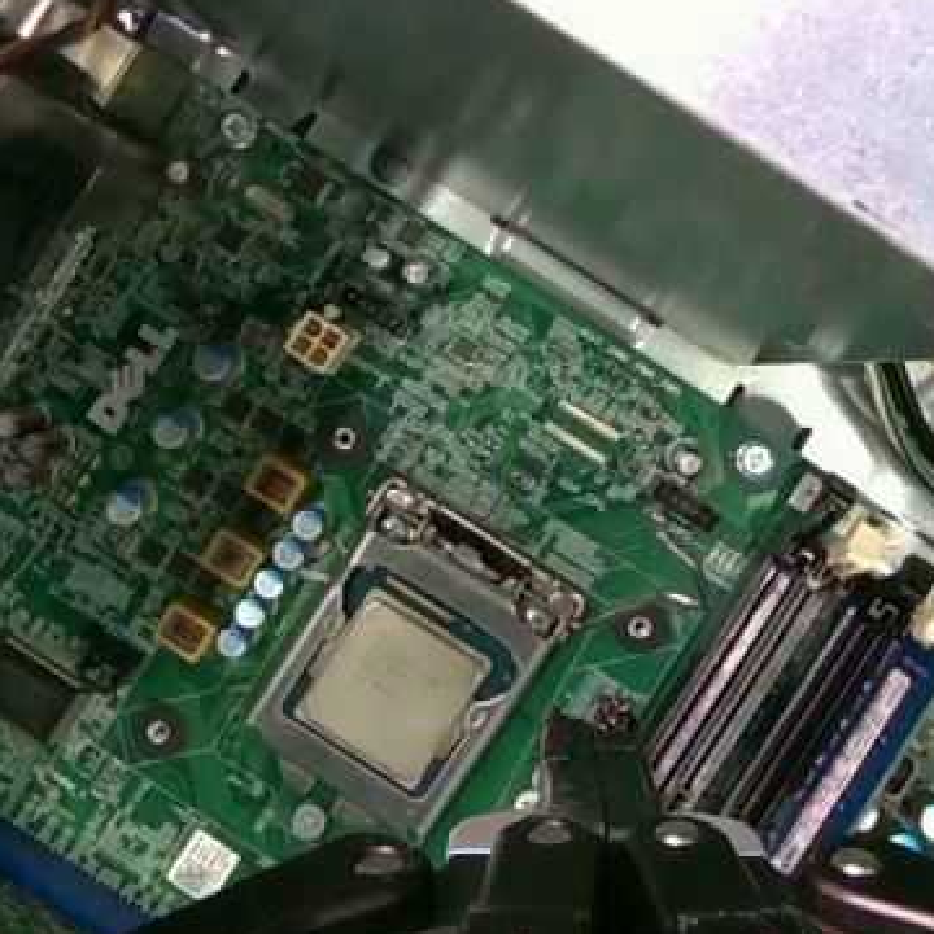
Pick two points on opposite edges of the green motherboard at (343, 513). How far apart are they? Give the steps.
Real size ≈ 15.9 cm
Edge pixels: (110, 887), (499, 265)
Apparent size = √((499 - 110)² + (887 - 265)²) = 734 px
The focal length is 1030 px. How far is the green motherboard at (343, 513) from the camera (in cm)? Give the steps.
Depth = focal length × real size / apparent size = 1030 × 15.9 / 734 = 22.3 cm
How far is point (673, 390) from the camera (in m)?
0.222
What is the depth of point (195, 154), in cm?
22.3
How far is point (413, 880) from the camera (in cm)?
10.0
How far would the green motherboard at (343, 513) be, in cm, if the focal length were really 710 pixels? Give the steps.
Depth = focal length × real size / apparent size = 710 × 15.9 / 734 = 15.4 cm
